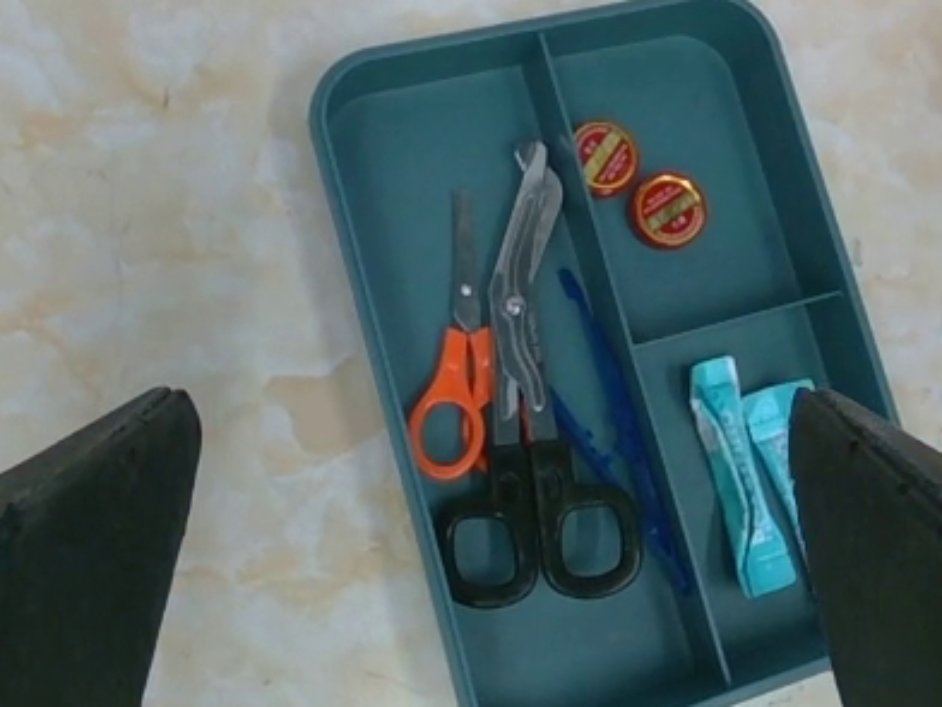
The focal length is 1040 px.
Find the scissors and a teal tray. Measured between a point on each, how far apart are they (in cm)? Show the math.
Scissors: pixel (460, 385), depth ≈ 32.3 cm
Teal tray: pixel (580, 674), depth ≈ 31.8 cm
Offset in the image plane ≈ 9.6 cm
Depth offset = 32.3 − 31.8 = 0.5 cm
Total distance = √(offset in the image plane² + depth offset²) = √(9.6² + 0.5²) = 9.6 cm
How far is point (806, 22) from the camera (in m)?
0.378
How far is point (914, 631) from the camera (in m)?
0.105
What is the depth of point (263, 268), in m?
0.324
